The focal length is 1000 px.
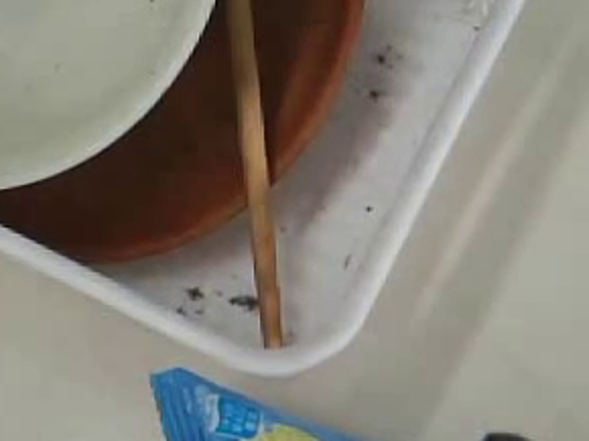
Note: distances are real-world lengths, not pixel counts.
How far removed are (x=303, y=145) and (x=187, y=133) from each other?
1.22 inches

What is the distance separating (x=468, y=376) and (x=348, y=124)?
0.077 metres

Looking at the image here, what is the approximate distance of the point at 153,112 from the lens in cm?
25.7

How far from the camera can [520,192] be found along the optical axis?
287mm

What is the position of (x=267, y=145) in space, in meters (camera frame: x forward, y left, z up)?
(0.245, 0.007, 0.018)

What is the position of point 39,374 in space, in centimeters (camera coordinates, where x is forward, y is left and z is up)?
(27.4, 7.1, -4.3)

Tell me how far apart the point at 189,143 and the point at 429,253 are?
75mm

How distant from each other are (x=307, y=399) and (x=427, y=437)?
0.032 metres

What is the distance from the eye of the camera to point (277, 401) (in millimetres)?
271

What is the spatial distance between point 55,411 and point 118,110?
98mm

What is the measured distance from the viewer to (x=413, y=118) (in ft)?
0.950

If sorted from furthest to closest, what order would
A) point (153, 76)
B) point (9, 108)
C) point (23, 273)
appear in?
point (23, 273) > point (9, 108) > point (153, 76)

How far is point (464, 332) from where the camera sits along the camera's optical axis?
0.276m

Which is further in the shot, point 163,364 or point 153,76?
point 163,364

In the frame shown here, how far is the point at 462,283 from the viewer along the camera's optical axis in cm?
28.0

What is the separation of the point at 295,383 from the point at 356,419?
0.73 inches

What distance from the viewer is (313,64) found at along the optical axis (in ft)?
0.805

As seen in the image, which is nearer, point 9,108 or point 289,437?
point 289,437

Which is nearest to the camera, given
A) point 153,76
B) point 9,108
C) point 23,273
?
point 153,76

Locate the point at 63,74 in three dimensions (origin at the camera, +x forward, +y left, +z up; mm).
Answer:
(255, 60, 38)

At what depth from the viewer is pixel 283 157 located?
0.244 m

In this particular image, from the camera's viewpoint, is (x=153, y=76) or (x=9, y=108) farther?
(x=9, y=108)

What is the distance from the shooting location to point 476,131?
292 millimetres
